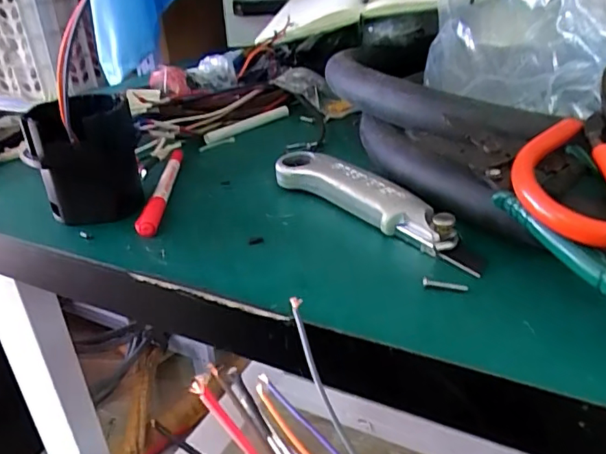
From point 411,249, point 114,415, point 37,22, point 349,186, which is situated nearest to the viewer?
point 411,249

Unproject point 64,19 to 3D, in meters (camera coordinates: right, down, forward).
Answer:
(-0.416, -0.362, 0.914)

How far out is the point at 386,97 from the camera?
39.8 centimetres

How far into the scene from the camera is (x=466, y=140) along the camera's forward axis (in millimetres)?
334

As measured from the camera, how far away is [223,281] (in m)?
0.287

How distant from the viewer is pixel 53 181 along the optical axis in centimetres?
34.1

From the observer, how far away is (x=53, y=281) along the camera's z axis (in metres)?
0.348

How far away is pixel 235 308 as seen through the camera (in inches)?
10.95

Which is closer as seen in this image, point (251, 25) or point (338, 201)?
point (338, 201)

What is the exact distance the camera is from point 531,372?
9.00 inches

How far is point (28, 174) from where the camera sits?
441mm

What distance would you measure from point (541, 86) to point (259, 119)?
25.8cm

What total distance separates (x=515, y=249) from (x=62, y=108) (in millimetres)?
274

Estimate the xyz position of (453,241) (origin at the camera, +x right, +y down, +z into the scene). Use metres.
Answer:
(0.085, 0.008, 0.308)

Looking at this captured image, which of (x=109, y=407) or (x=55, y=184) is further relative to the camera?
(x=109, y=407)

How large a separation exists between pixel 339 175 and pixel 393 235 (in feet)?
0.211

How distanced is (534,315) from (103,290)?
24.3 cm

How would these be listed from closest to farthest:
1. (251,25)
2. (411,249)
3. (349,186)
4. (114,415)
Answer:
(411,249) < (349,186) < (251,25) < (114,415)

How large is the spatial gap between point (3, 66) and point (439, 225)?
38.27 inches

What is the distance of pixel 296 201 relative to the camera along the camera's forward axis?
1.239 ft

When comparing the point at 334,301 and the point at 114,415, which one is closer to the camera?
the point at 334,301

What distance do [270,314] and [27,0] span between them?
85.4 cm

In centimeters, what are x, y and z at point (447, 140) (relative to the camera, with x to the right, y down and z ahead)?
(9.3, -5.6, 35.2)
